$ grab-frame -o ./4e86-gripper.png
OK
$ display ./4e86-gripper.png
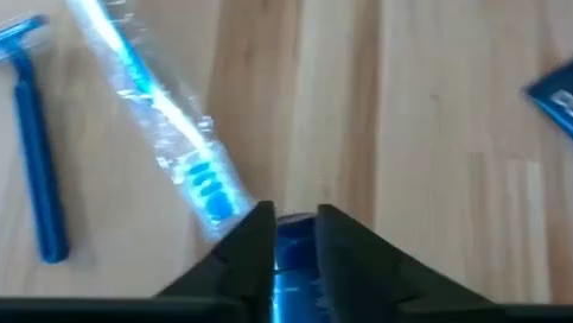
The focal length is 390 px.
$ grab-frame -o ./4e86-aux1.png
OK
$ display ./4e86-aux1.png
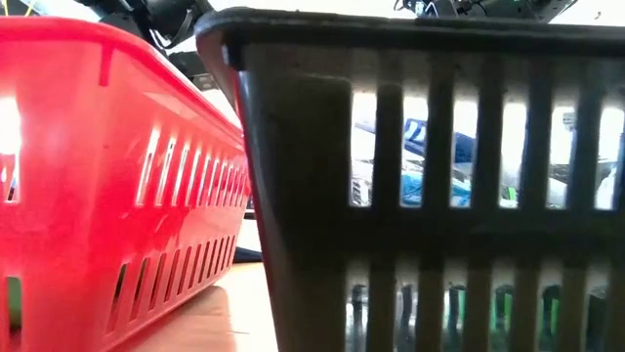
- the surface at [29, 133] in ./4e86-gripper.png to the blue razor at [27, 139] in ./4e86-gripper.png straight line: 0.3 centimetres.
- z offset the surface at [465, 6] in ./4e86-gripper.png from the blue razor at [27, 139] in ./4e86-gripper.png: 5.0 centimetres.
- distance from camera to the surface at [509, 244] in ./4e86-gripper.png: 19.4 centimetres.
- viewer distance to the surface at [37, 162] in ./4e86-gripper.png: 16.9 centimetres.
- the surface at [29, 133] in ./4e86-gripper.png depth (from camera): 17.2 centimetres.
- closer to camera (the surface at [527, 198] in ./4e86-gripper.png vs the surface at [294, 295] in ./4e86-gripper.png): The surface at [294, 295] in ./4e86-gripper.png.
